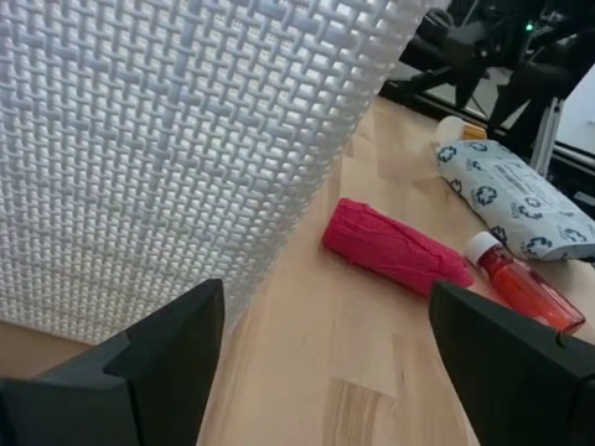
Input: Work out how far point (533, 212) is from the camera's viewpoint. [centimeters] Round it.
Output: ~45 cm.
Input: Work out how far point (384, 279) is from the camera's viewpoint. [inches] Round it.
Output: ~12 in.
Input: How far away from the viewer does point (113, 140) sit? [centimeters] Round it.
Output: ~13 cm.
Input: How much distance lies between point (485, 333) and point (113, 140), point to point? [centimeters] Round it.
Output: ~12 cm.
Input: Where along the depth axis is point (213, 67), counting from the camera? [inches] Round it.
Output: ~5 in.
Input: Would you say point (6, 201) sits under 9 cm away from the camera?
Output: No.
